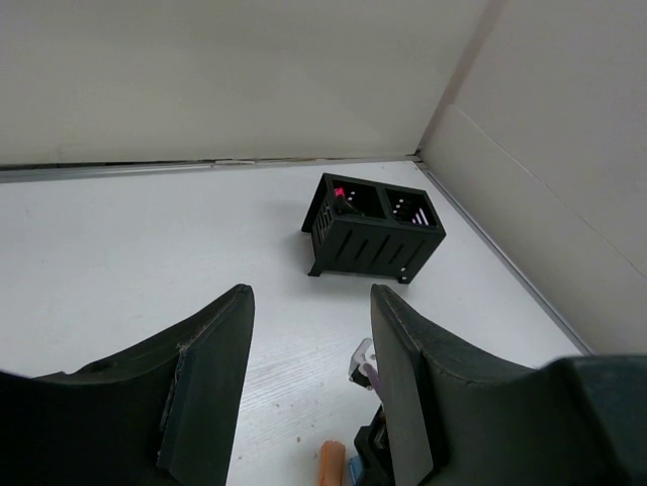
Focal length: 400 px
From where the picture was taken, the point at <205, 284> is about 22.1 inches away.
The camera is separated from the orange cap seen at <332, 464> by 17.5 inches.
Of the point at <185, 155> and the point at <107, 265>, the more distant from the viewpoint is the point at <185, 155>.
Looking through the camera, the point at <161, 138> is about 26.8 inches away.
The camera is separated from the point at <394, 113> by 36.1 inches.
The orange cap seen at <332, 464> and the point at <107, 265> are 15.1 inches apart.
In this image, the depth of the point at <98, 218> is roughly 22.8 inches.
